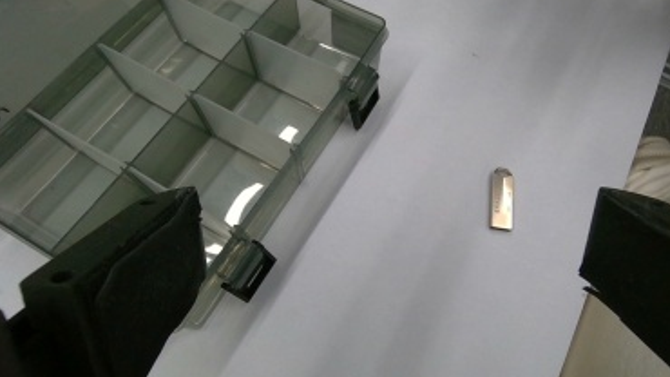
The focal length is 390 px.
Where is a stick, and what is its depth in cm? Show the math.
Pixel: (500, 200)
Opposite edges: (501, 167), (501, 229)
Span in pixels = 229 - 167 = 62 px
Physical span: about 3.8 cm
Distance = focal length * physical span / span in pixels = 390 * 3.8 / 62 = 23.9 cm
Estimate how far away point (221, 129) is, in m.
0.222
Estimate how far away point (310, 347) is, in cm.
19.8
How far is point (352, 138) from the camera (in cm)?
24.4
